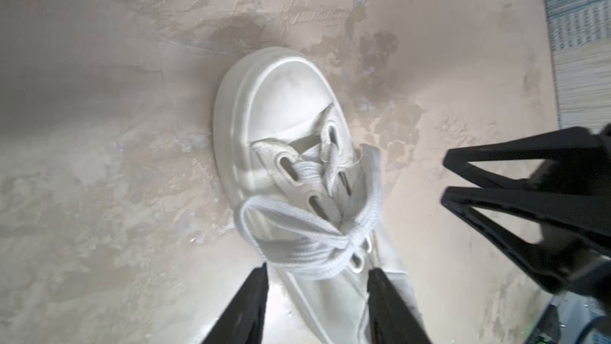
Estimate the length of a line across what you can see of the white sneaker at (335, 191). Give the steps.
Actual size ≈ 10.3 cm
Edge pixels: (257, 250), (379, 160)
Apparent size = sqrt((379 - 257)^2 + (250 - 160)^2) = 152 px
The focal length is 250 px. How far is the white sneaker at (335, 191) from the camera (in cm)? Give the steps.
Distance = focal length * actual size / apparent size = 250 * 10.3 / 152 = 16.9 cm
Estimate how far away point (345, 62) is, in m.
0.247
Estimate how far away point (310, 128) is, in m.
0.170
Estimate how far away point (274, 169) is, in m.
0.160
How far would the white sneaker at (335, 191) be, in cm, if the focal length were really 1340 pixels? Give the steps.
Distance = focal length * actual size / apparent size = 1340 * 10.3 / 152 = 90.8 cm
